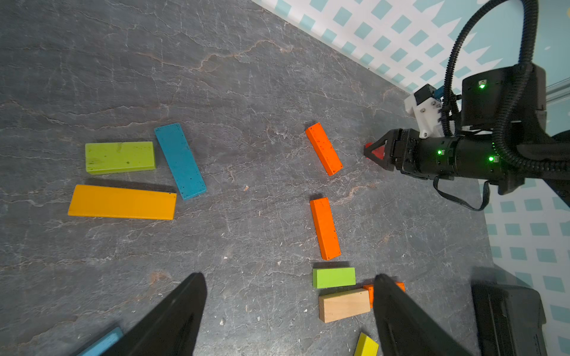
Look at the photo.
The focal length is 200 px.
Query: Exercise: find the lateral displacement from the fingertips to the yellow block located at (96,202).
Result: Left: 7.6 inches.
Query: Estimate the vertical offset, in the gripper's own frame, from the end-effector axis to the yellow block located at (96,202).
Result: Down: 1.1 inches.
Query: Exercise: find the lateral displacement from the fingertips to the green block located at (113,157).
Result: Left: 7.4 inches.
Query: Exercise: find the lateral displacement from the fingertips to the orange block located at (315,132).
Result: Right: 2.0 inches.
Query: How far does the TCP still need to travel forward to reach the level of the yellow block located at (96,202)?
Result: 4.1 inches.
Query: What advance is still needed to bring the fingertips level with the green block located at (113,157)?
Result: 5.4 inches.
